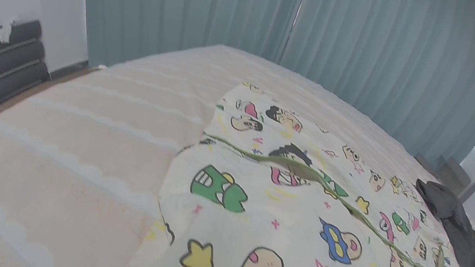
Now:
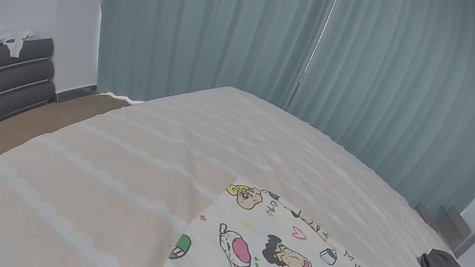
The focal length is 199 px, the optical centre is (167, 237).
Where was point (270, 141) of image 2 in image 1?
[261, 82]
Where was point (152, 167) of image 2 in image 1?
[163, 92]
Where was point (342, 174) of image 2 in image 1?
[332, 111]
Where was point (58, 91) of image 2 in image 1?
[50, 70]
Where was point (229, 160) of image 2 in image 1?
[225, 90]
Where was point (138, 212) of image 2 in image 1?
[159, 113]
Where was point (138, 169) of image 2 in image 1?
[153, 93]
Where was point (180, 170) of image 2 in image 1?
[186, 94]
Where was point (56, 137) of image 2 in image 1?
[78, 82]
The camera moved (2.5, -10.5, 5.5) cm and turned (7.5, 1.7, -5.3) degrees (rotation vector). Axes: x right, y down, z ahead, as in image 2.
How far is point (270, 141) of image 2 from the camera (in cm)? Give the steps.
Same point in image 1: (261, 82)
Lens distortion: too large to triangulate
Depth ≈ 43.1 cm
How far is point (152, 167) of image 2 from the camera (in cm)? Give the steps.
Same point in image 1: (163, 92)
Lens distortion: too large to triangulate
Depth ≈ 25.3 cm
